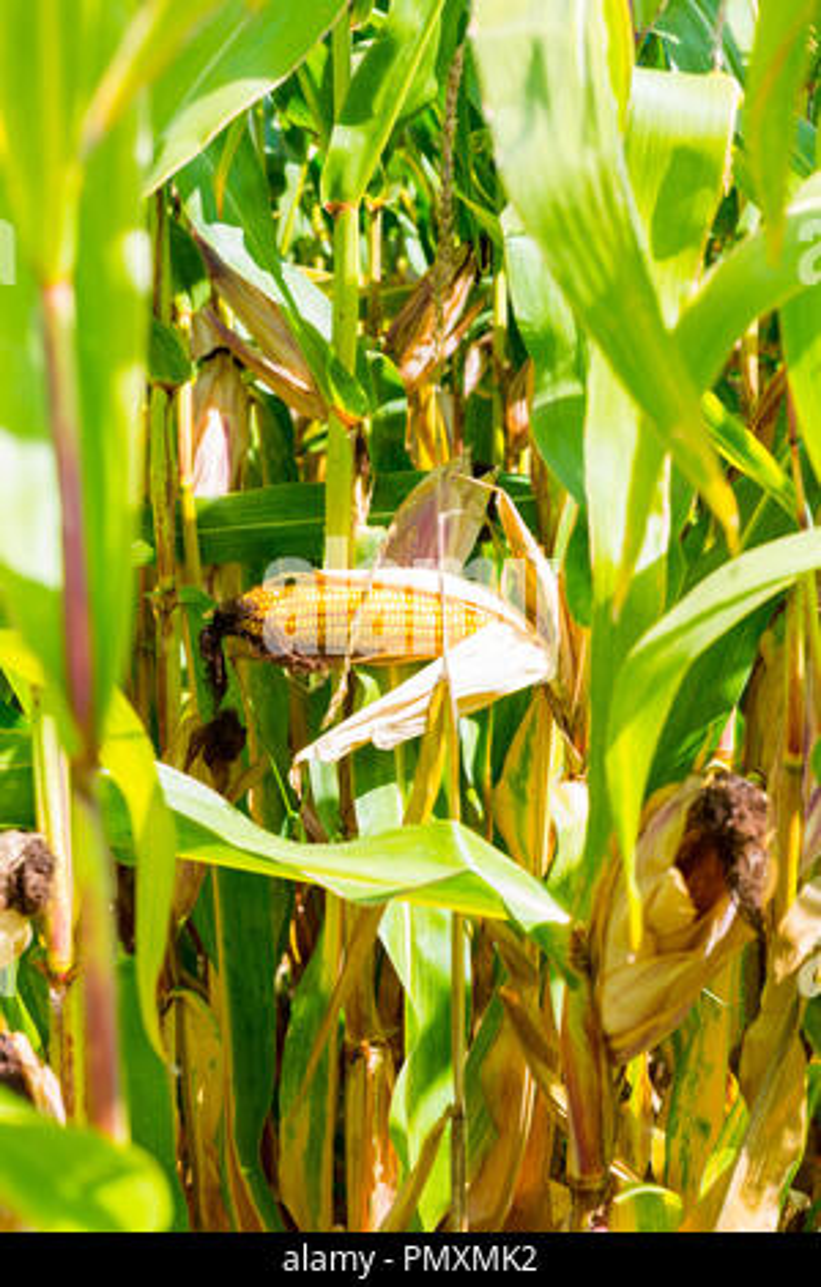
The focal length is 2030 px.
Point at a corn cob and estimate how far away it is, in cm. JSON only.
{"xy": [351, 620], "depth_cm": 125.7}
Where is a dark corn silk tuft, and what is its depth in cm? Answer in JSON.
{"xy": [726, 847], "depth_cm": 97.4}
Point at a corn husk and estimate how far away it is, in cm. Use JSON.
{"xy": [480, 653], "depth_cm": 122.2}
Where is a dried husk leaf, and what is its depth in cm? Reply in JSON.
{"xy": [669, 924], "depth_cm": 100.3}
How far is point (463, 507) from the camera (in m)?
1.36
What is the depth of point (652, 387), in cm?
86.8
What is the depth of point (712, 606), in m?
0.92
